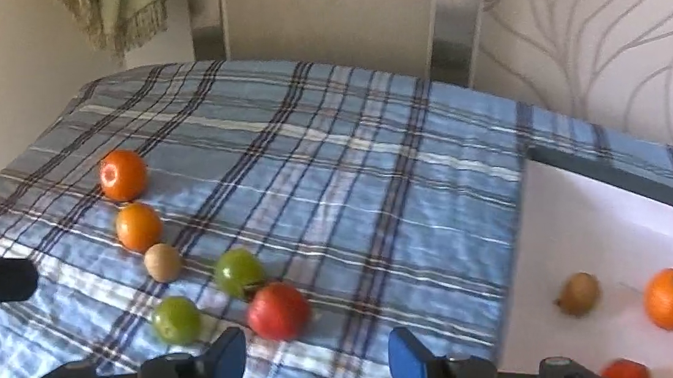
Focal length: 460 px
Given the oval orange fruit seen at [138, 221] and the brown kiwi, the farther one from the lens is the oval orange fruit.
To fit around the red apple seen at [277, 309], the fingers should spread 29 millimetres.
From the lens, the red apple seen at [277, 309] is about 220 millimetres away.
